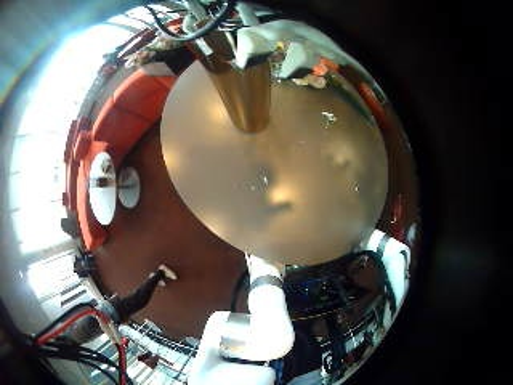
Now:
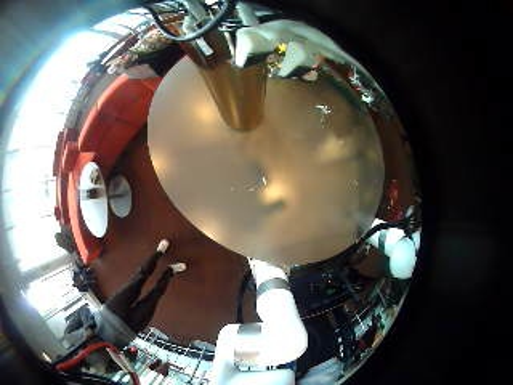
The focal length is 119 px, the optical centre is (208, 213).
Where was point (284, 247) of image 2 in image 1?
[281, 248]
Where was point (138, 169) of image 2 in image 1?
[149, 162]
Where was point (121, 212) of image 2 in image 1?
[128, 203]
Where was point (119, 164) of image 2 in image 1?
[130, 156]
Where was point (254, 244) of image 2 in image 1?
[255, 243]
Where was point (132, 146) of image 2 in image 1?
[144, 140]
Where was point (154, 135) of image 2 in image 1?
[167, 131]
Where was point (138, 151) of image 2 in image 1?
[150, 146]
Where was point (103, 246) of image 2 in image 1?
[108, 234]
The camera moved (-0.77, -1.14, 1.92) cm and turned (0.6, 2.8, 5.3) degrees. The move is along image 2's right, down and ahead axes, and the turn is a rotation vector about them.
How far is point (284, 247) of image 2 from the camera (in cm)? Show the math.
Match in image 1: (281, 248)
Lens distortion: too large to triangulate
Estimated depth ≈ 28.6 cm
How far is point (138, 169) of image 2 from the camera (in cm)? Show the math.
Match in image 1: (149, 162)
Lens distortion: too large to triangulate
Estimated depth ≈ 135.0 cm
